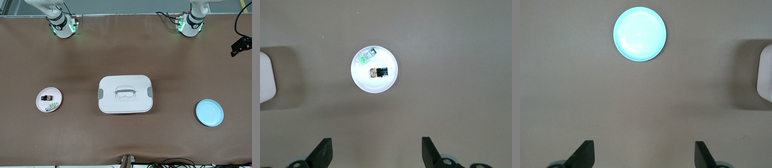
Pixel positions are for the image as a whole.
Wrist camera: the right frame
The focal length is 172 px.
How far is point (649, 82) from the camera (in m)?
0.64
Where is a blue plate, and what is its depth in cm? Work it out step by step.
Location: (639, 34)
Edges: (639, 7), (639, 61)
Size in pixels = 61 - 7 = 54 px
Real size ≈ 18.6 cm
Depth = focal length × real size / size in pixels = 172 × 18.6 / 54 = 59.2 cm
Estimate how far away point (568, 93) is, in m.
0.66
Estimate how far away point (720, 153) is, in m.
0.67
